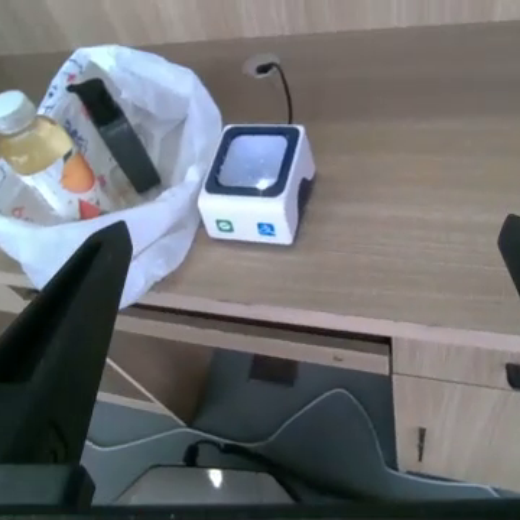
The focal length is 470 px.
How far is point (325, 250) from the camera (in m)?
0.477
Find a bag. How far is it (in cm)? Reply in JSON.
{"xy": [166, 103], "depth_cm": 64.0}
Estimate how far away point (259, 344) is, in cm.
57.1
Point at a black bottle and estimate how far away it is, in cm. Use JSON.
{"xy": [122, 139], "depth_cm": 52.7}
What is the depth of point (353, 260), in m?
0.463
